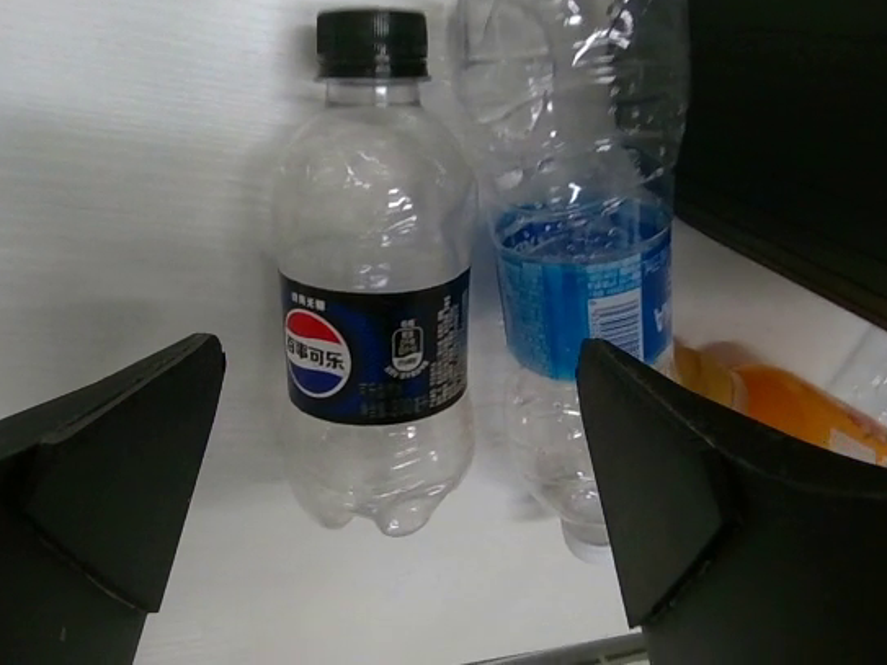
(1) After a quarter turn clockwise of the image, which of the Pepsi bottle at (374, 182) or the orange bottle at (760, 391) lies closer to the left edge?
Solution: the orange bottle
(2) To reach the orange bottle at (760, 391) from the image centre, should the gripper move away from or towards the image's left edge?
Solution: away from
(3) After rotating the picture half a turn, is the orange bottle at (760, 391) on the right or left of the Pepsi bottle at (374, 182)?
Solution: left
